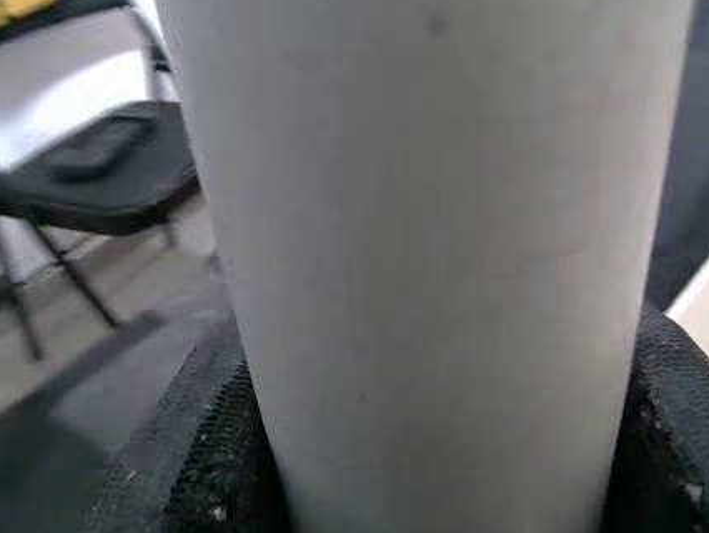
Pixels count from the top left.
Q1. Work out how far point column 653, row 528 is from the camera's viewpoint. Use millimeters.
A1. 64mm

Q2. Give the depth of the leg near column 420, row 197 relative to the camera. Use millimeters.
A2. 52mm

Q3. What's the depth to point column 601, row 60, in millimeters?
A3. 50mm

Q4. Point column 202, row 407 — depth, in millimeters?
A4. 69mm

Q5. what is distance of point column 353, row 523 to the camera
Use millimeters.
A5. 65mm

